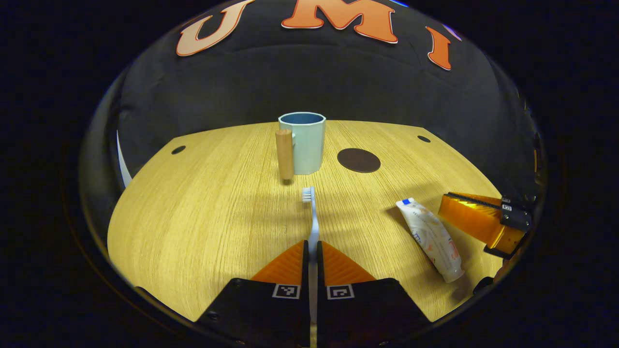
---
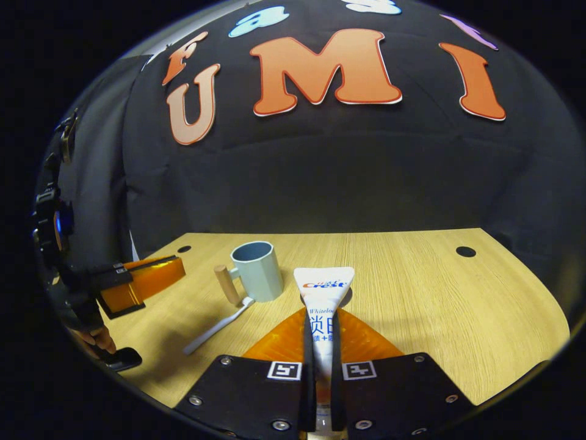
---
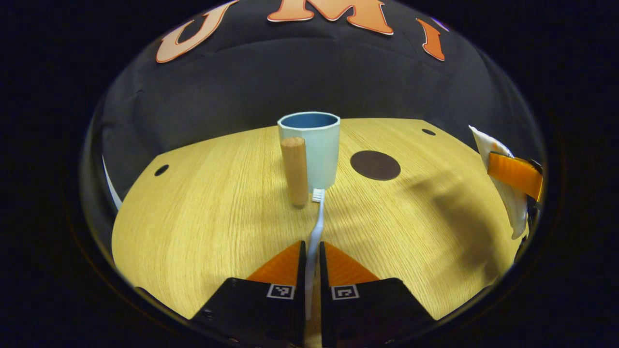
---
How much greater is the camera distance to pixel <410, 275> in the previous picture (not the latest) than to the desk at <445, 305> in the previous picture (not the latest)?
Pixel <410, 275> in the previous picture (not the latest) sits deeper in the scene than the desk at <445, 305> in the previous picture (not the latest), by 9.5 cm.
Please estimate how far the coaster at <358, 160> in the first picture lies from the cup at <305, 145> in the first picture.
The distance separating the coaster at <358, 160> in the first picture and the cup at <305, 145> in the first picture is roughly 13.9 cm.
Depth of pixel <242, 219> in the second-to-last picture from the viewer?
Relative to the camera, pixel <242, 219> in the second-to-last picture sits at a depth of 60.2 cm.
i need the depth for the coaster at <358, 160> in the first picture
From where the picture was taken, the coaster at <358, 160> in the first picture is about 31.9 cm away.
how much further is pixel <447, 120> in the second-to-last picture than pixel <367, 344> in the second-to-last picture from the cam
Measured from the camera, pixel <447, 120> in the second-to-last picture sits behind pixel <367, 344> in the second-to-last picture by 19.9 cm.
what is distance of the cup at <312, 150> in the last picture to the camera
The depth at the cup at <312, 150> in the last picture is 18.2 cm.
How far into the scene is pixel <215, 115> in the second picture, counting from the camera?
The picture puts pixel <215, 115> in the second picture at a depth of 45.7 cm.
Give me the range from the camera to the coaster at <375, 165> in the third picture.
From the lens, the coaster at <375, 165> in the third picture is about 29.0 cm away.
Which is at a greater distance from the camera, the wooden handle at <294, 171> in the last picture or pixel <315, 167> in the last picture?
As for the wooden handle at <294, 171> in the last picture and pixel <315, 167> in the last picture, the farther away is pixel <315, 167> in the last picture.
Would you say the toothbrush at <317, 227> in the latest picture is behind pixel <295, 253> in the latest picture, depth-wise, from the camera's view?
yes
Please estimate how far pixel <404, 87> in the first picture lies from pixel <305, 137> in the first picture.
The vector from pixel <404, 87> in the first picture to pixel <305, 137> in the first picture has a length of 52.6 cm.
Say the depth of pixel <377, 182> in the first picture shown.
The distance from the camera to pixel <377, 182> in the first picture shown is 26.4 cm.
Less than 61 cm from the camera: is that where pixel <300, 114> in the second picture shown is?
yes
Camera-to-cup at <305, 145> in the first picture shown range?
The distance between the lens and the cup at <305, 145> in the first picture shown is 23.7 cm.
